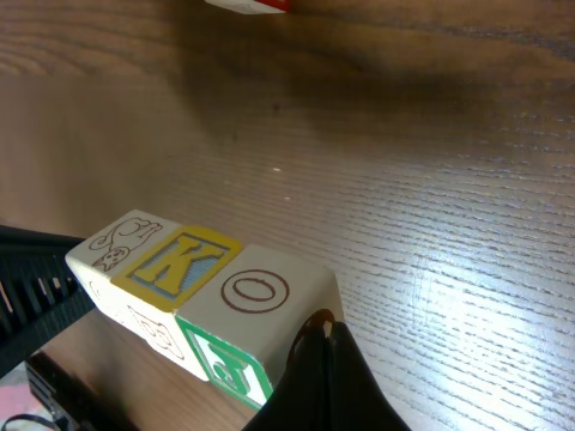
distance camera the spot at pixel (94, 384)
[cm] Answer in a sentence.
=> In camera coordinates, the spot at pixel (94, 384) has a depth of 48.4 centimetres.
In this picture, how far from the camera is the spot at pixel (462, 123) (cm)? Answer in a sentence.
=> In camera coordinates, the spot at pixel (462, 123) has a depth of 15.6 centimetres.
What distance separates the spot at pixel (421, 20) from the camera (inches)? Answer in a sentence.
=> Relative to the camera, the spot at pixel (421, 20) sits at a depth of 6.2 inches.
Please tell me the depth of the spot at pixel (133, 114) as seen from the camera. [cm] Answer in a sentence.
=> From the viewpoint of this photo, the spot at pixel (133, 114) is 30.3 centimetres away.
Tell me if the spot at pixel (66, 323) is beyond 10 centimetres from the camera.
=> Yes
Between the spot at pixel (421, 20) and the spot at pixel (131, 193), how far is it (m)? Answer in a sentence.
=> The segment joining the spot at pixel (131, 193) and the spot at pixel (421, 20) has a length of 0.261 metres.
